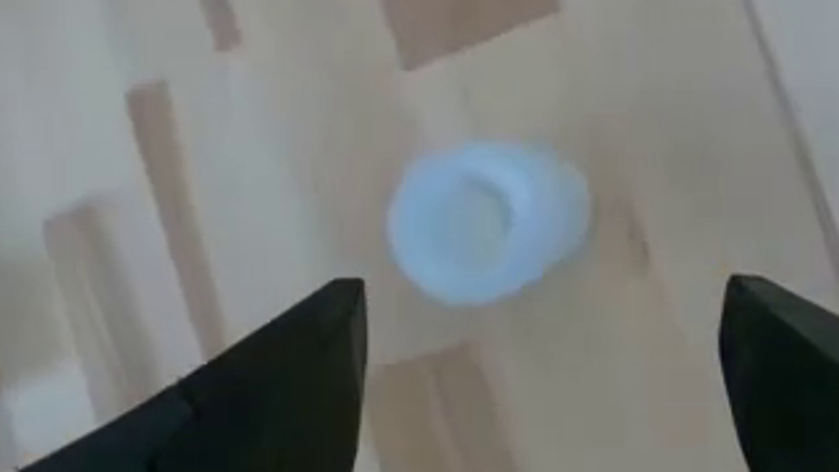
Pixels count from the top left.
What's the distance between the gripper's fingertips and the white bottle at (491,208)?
It's 2.1 in.
